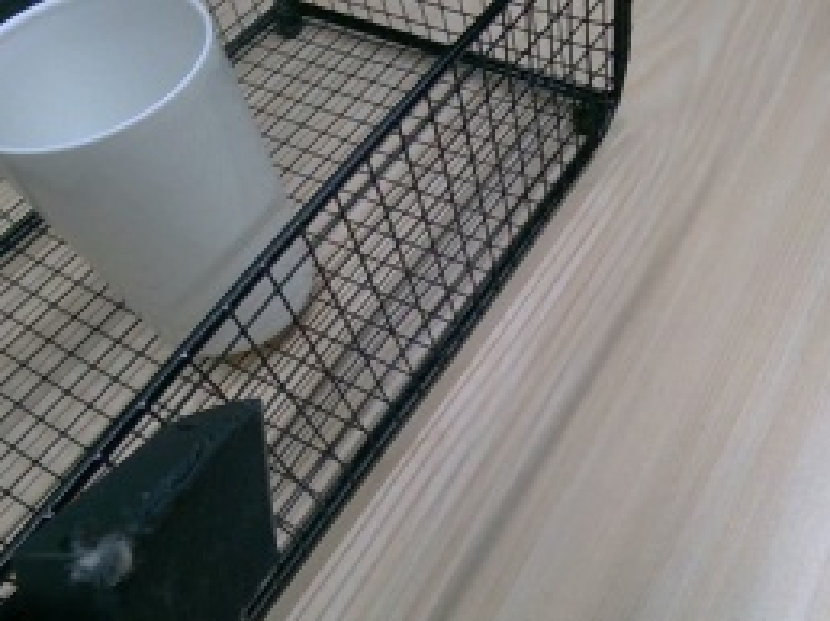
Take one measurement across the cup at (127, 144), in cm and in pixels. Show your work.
Real span ≈ 6.6 cm
Edge pixels: (49, 221), (222, 52)
Span in the image = sqrt((222 - 49)^2 + (221 - 52)^2) = 242 px
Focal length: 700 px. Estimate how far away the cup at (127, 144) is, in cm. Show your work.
Distance from the camera = focal length * real span / span in the image = 700 * 6.6 / 242 = 19.1 cm
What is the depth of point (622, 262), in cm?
27.5
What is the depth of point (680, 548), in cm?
21.7
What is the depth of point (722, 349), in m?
0.252
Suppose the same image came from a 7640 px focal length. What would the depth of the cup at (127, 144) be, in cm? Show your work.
Distance from the camera = focal length * real span / span in the image = 7640 * 6.6 / 242 = 208.4 cm
